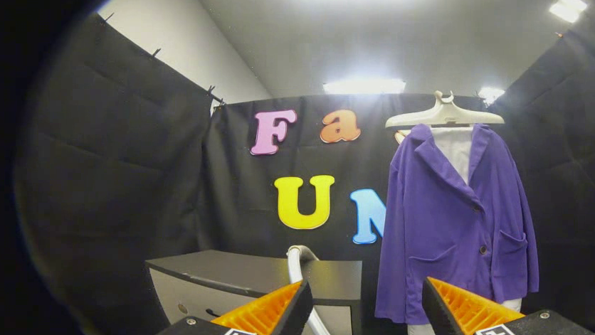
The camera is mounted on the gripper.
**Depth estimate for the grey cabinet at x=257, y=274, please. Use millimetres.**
470 mm

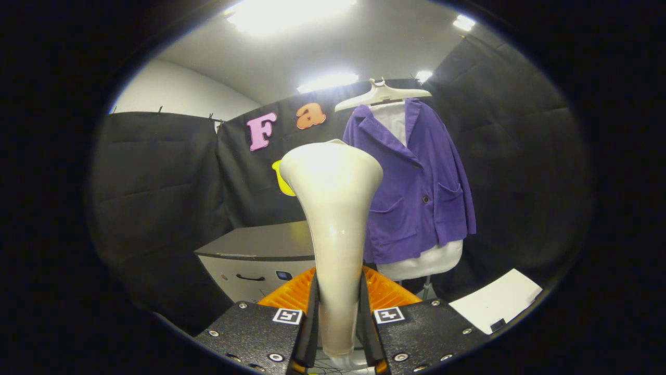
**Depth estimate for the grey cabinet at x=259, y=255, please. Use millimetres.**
381 mm

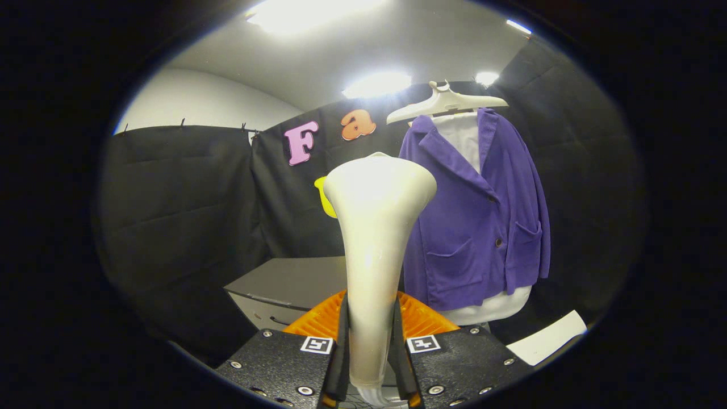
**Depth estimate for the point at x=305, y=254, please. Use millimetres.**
1145 mm

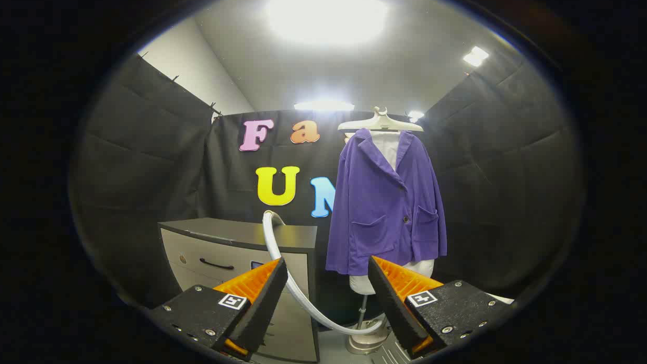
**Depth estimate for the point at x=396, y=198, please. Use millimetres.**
554 mm

